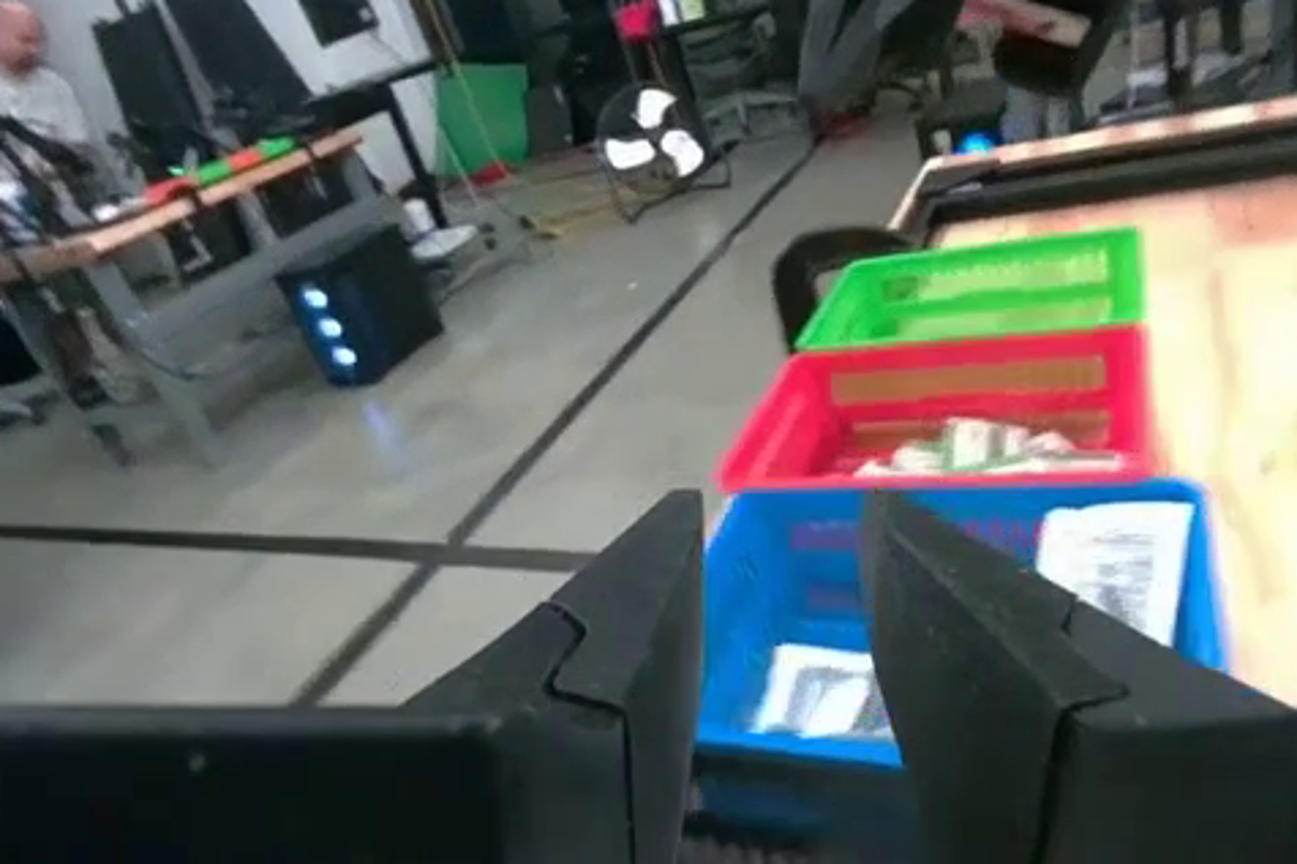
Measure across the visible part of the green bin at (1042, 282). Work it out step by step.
Physical span ≈ 15.5 cm
Opposite edges: (817, 310), (1142, 273)
Span in pixels = √((1142 − 817)² + (310 − 273)²) = 327 px
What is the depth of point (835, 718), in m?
0.277
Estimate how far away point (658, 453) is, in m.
2.318
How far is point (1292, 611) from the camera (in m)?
0.283
